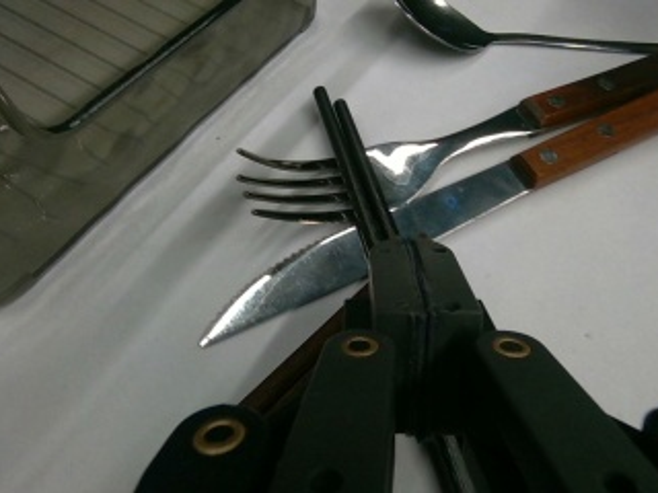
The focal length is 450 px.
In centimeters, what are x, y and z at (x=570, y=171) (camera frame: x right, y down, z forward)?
(7.9, -2.5, 14.0)

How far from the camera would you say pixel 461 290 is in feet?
0.26

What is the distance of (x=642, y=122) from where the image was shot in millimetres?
148

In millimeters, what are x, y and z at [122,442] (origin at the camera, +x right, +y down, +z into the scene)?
(-46, 44, 104)

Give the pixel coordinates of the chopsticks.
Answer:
(348, 155)

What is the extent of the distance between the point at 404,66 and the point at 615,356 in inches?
4.82

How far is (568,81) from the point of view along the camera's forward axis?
171mm

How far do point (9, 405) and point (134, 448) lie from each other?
3.0 cm

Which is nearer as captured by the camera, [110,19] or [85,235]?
[85,235]

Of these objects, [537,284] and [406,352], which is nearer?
[406,352]

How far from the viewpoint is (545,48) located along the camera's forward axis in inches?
7.07

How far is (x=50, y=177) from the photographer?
0.348 feet

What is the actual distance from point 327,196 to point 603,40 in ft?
0.50

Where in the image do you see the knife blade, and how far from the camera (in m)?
(426, 220), 0.132 m

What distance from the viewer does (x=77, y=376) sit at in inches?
4.32

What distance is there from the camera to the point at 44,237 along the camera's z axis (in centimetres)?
11.4

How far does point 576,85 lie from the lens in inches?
6.12

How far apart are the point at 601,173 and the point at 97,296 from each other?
0.16m

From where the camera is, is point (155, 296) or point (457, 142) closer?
point (155, 296)
